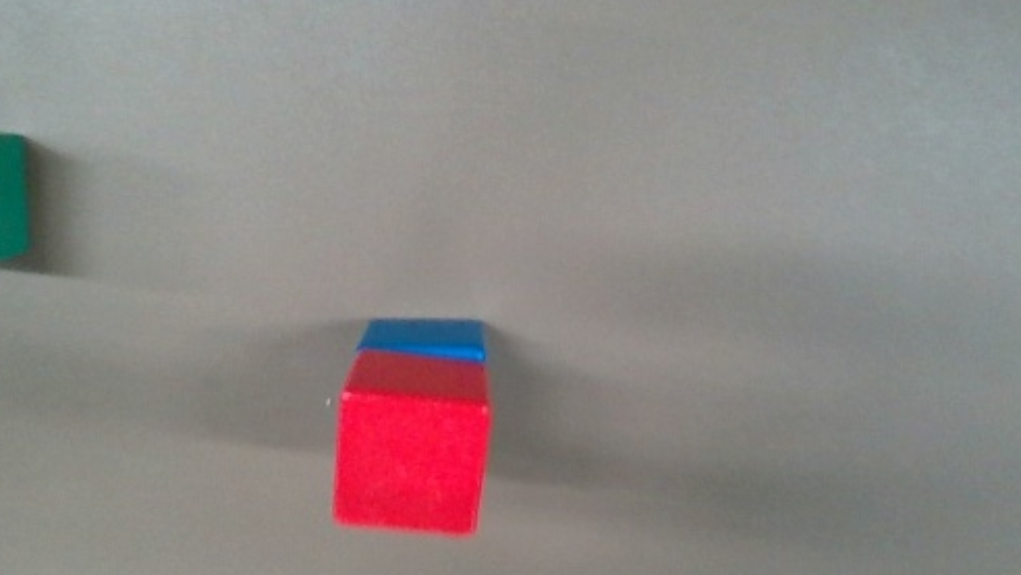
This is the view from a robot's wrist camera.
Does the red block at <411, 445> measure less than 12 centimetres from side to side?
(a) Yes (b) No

a

